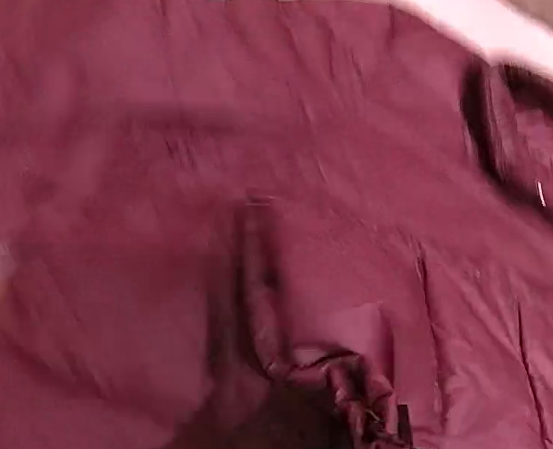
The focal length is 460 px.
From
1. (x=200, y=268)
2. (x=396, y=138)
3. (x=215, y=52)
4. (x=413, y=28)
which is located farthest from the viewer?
(x=413, y=28)

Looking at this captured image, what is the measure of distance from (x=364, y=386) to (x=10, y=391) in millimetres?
103

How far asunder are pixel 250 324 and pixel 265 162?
0.228 ft

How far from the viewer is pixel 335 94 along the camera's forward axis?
224mm

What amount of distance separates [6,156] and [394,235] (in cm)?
15.9

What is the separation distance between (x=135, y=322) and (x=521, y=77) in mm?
276

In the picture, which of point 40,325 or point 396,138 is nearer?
point 40,325

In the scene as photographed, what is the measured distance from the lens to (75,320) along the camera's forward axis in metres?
0.128

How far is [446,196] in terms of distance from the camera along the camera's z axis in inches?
8.56

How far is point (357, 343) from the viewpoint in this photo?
14.0 cm

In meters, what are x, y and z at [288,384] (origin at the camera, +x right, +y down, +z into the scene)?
(0.003, 0.048, 0.134)

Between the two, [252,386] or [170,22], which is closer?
[252,386]

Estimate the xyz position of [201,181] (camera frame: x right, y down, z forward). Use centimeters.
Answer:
(-2.8, -1.6, 16.9)

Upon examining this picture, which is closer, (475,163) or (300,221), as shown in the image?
(300,221)

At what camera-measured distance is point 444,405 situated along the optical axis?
15.1 cm

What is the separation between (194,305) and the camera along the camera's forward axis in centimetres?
14.4

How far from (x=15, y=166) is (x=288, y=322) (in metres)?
0.112

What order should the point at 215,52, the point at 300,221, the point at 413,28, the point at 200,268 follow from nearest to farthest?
the point at 200,268 < the point at 300,221 < the point at 215,52 < the point at 413,28

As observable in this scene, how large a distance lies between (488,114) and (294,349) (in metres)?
0.200

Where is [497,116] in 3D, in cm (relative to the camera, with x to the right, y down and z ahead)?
(13.0, -7.0, 25.1)

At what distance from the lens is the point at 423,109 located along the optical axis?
24.6 cm

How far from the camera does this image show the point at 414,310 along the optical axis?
0.559 ft

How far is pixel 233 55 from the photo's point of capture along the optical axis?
203mm
